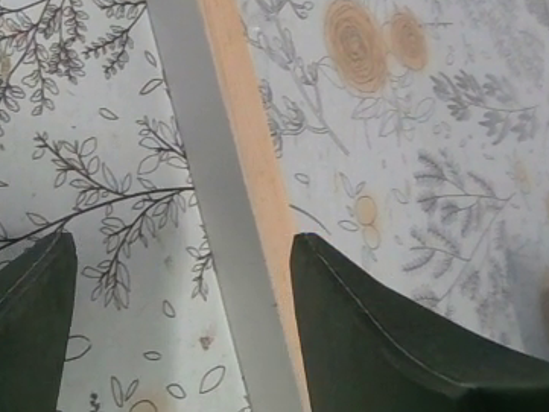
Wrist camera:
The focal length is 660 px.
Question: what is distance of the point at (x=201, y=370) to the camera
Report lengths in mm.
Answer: 180 millimetres.

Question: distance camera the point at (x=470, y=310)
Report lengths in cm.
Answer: 29.1 centimetres.

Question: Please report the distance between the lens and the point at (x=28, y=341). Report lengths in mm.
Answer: 103 millimetres.

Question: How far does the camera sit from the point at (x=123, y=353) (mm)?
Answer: 163 millimetres.

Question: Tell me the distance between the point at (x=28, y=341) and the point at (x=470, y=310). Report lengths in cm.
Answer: 22.5 centimetres.

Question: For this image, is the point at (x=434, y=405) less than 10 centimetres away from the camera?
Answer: Yes.

